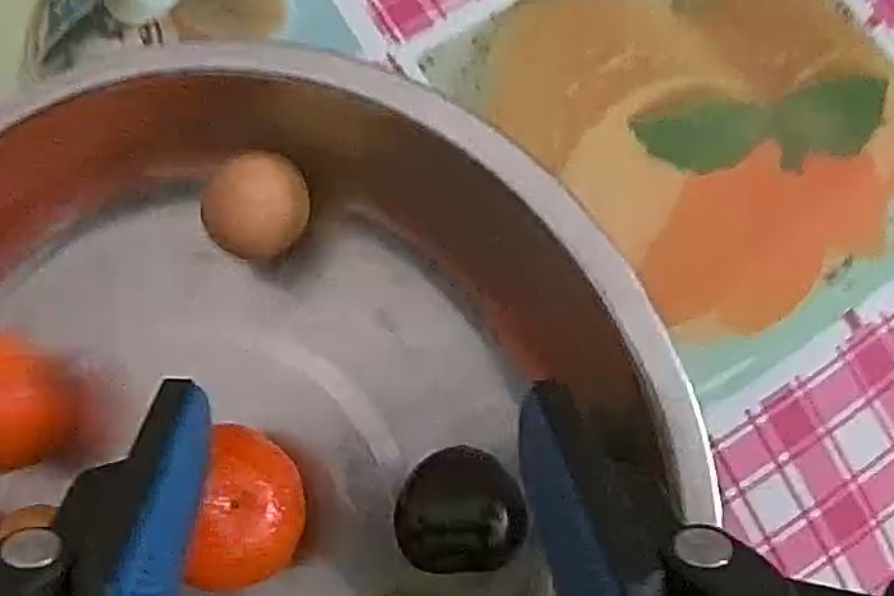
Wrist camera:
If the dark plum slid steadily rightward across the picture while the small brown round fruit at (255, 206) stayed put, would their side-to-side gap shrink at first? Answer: no
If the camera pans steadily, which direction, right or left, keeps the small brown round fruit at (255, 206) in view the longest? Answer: left
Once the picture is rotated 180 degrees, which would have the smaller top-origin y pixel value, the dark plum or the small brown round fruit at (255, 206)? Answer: the dark plum
